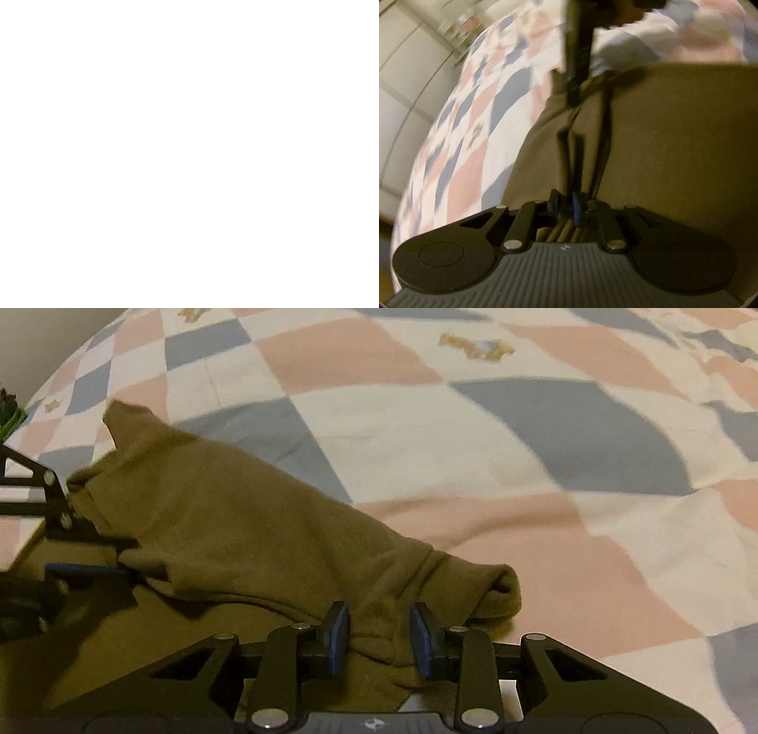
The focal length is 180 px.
Which sits in front relative to the camera, the garment at column 675, row 142 or the point at column 649, row 216? -> the point at column 649, row 216
Which sits in front relative to the camera, the point at column 415, row 152 or the point at column 643, row 75? -> the point at column 643, row 75
Which sits in front relative to the camera, the point at column 544, row 149 or the point at column 701, row 182? -> the point at column 701, row 182
